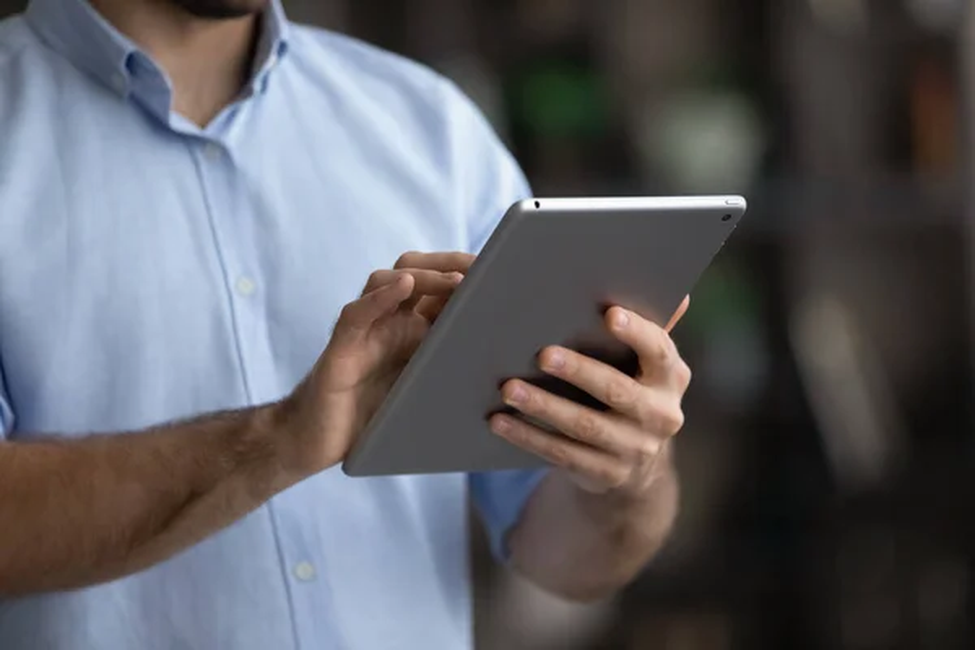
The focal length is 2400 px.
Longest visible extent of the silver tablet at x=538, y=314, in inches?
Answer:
10.6 inches
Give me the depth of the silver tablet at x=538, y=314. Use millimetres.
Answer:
1348 millimetres
